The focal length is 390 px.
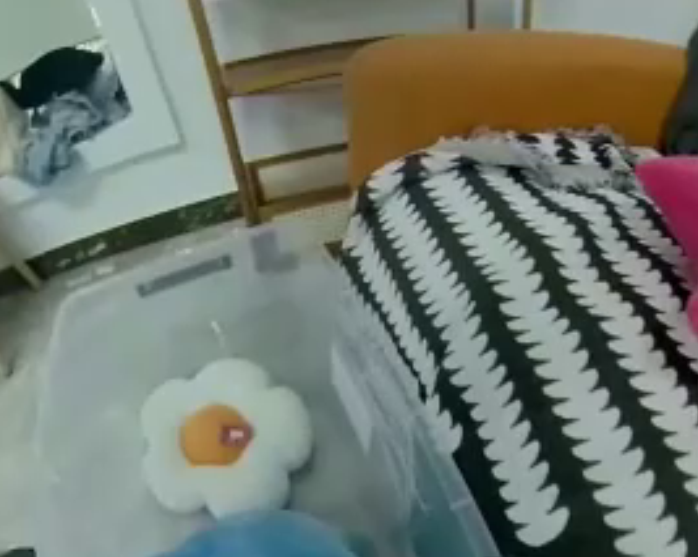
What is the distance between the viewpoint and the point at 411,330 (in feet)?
1.285

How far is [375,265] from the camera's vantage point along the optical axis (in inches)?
18.57

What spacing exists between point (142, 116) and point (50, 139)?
0.292 m

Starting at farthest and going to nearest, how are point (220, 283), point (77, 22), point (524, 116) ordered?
point (77, 22) → point (220, 283) → point (524, 116)

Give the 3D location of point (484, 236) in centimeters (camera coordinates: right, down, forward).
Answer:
(14.6, -4.7, 43.6)

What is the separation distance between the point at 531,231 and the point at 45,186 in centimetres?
126.5

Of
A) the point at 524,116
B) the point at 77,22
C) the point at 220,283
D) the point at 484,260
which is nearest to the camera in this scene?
the point at 484,260

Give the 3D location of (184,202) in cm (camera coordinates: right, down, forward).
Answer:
(-53.3, -26.9, 124.8)

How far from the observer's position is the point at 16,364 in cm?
88.7

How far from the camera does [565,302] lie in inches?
13.98

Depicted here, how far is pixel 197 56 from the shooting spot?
39.87 inches

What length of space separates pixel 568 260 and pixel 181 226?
1203 mm

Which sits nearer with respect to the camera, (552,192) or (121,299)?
(552,192)

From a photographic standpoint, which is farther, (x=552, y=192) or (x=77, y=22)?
(x=77, y=22)

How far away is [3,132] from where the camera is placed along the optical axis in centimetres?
91.8

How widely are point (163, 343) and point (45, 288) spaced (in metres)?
0.828

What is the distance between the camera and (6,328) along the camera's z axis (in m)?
1.016

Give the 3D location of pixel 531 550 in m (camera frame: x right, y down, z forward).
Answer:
(0.135, 0.175, 0.225)

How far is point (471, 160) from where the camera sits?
1.828ft

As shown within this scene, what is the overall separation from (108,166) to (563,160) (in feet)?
3.845

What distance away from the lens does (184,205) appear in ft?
4.115

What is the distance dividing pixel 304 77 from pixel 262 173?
38.8cm

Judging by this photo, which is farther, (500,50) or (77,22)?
(77,22)
